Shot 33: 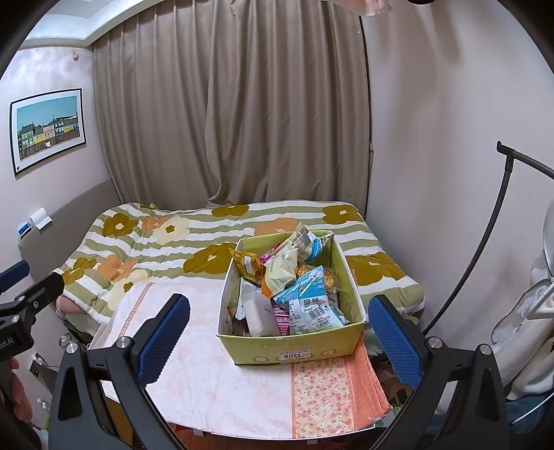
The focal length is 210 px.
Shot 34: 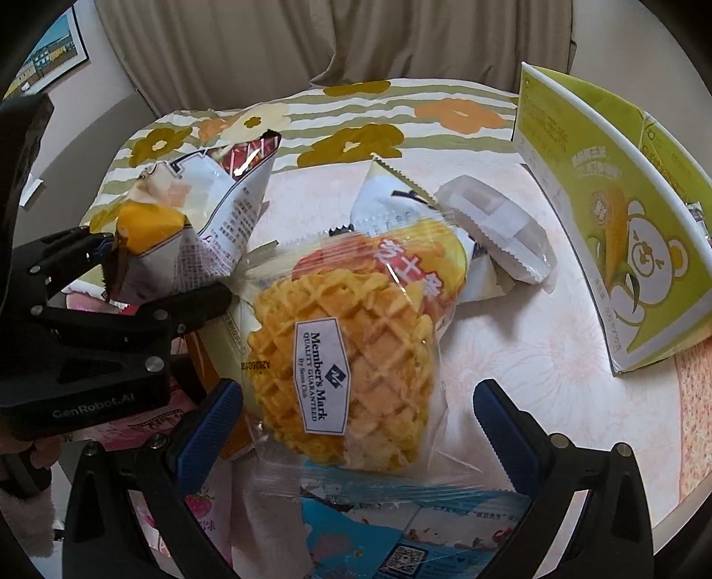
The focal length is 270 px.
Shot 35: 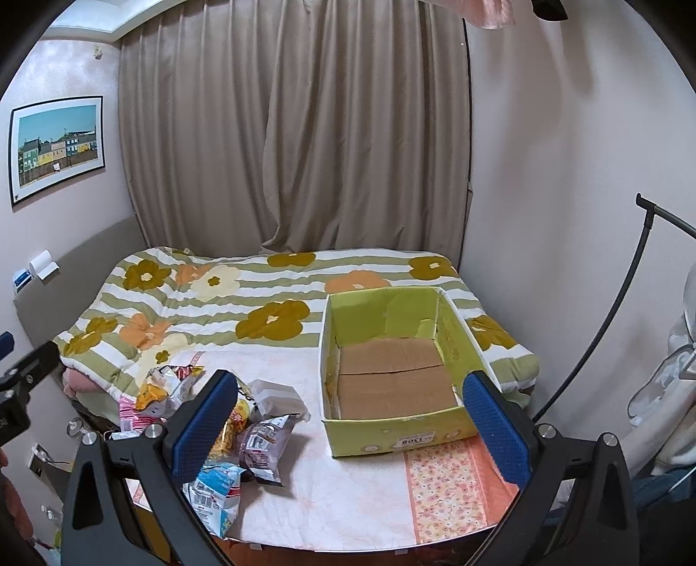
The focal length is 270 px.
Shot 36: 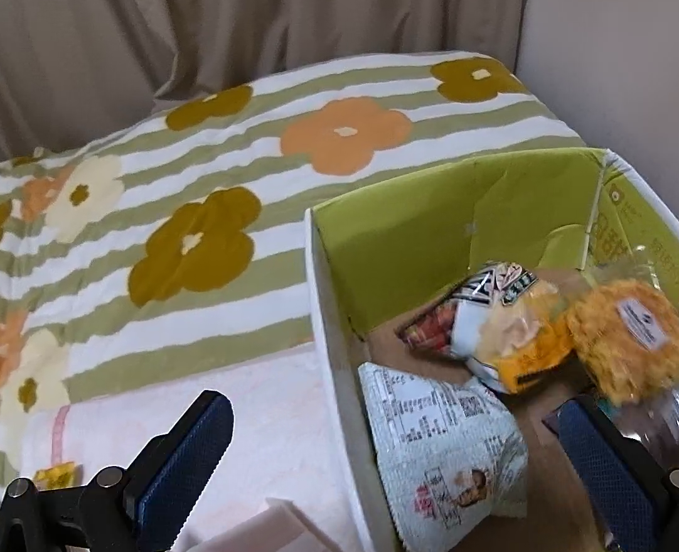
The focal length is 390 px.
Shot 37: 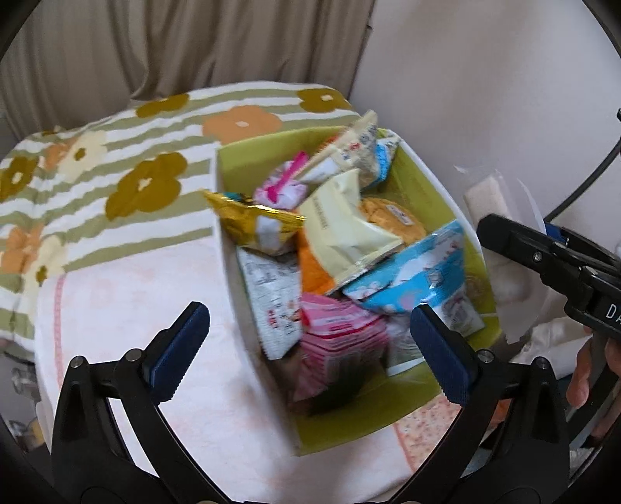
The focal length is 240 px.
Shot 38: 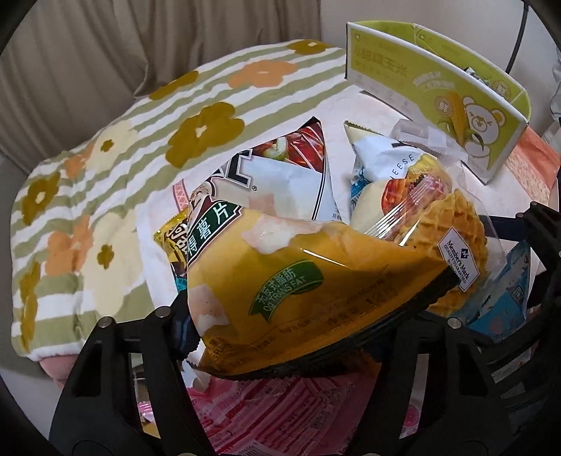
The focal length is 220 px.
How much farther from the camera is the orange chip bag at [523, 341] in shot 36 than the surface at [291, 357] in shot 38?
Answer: 15 centimetres
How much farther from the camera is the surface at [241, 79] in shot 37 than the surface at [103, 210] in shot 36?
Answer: 22 centimetres
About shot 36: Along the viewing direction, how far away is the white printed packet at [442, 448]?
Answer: 19 centimetres
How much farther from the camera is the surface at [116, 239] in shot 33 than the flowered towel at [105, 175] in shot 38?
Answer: 53 centimetres
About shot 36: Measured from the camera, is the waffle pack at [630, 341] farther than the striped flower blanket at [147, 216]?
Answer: no
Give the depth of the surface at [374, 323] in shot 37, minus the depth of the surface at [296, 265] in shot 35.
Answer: -119 centimetres
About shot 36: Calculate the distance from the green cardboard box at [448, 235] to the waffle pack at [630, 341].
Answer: 16 centimetres
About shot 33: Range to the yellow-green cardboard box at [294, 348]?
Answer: 33 centimetres
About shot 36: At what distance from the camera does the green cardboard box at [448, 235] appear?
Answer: 29 centimetres
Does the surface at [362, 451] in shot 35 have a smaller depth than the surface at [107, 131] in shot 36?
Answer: yes
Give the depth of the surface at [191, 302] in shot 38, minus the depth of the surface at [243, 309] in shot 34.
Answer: -7 centimetres
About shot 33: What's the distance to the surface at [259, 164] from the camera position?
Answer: 153 centimetres
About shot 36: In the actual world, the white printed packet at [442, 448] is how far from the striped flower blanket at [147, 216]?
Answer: 80 centimetres
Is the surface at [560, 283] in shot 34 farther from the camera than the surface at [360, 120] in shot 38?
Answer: no
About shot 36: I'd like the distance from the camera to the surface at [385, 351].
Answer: 31 centimetres
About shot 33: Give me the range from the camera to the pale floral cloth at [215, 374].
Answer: 36 centimetres
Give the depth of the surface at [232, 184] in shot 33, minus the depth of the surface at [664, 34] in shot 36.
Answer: 110 centimetres
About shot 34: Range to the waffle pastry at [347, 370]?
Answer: 9 centimetres
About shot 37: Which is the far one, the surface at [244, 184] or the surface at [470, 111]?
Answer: the surface at [470, 111]
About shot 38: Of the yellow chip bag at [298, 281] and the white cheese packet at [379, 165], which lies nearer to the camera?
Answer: the yellow chip bag
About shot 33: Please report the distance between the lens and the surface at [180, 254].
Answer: 107 centimetres
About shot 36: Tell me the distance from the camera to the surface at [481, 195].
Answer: 28 centimetres
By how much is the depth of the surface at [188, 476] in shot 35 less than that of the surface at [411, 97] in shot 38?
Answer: 18 centimetres
